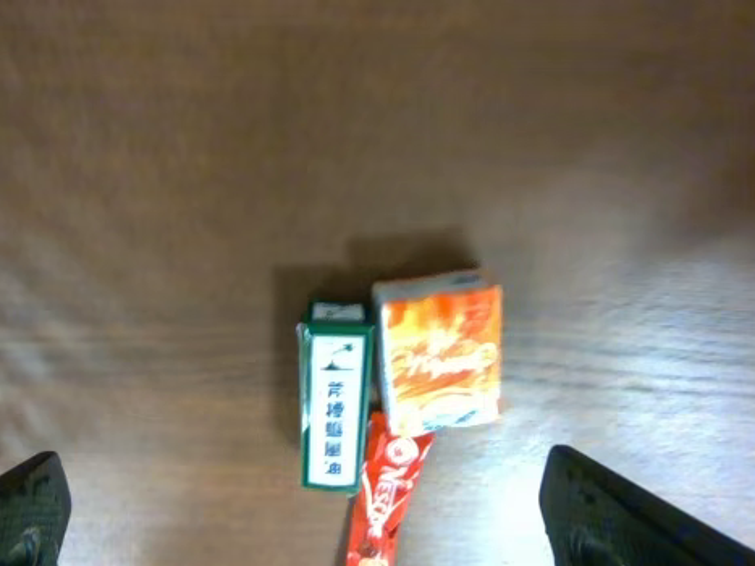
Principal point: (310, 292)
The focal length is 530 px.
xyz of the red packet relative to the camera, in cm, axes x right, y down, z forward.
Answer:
(4.6, 8.7, 28.3)
